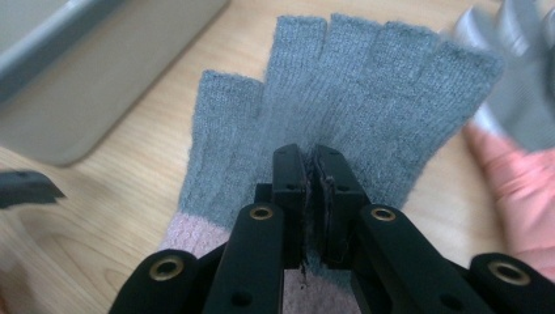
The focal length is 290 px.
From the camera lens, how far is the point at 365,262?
7.1 centimetres

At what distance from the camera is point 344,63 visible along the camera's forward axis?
13.5cm

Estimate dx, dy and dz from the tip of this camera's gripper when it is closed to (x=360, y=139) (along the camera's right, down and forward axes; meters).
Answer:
(0.029, -0.014, 0.017)

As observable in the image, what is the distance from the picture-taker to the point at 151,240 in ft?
0.629

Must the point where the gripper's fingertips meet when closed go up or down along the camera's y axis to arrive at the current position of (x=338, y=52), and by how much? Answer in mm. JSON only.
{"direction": "up", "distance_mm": 57}

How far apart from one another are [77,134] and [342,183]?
213mm

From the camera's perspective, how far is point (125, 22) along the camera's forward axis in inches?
7.97

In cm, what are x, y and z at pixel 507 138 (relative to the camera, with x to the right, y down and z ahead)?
(14.0, -1.1, 17.1)

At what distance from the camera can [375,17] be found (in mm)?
275

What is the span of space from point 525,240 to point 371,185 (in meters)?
0.095

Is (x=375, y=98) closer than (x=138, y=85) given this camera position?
Yes

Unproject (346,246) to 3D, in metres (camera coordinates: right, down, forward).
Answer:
(0.019, 0.025, 0.079)

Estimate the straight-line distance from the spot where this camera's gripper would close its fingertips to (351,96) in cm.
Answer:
4.7

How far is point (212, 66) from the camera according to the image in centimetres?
26.3

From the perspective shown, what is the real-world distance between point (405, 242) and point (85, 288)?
0.668 ft

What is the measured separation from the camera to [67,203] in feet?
0.689

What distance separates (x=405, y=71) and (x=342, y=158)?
0.056 m

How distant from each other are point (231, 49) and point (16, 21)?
0.225m

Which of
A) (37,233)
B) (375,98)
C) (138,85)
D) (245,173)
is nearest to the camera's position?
(375,98)

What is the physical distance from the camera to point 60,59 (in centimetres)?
17.4

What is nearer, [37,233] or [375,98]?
[375,98]

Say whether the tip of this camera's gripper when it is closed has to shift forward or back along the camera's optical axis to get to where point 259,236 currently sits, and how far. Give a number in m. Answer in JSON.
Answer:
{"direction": "back", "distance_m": 0.050}

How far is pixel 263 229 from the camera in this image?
64 millimetres

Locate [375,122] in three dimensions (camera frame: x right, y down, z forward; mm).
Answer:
(43, -15, 126)

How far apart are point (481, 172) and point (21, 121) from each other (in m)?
0.300

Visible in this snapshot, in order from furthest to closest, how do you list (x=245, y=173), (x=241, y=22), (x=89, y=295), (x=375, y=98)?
(x=241, y=22)
(x=89, y=295)
(x=245, y=173)
(x=375, y=98)

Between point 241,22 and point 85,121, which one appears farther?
point 241,22
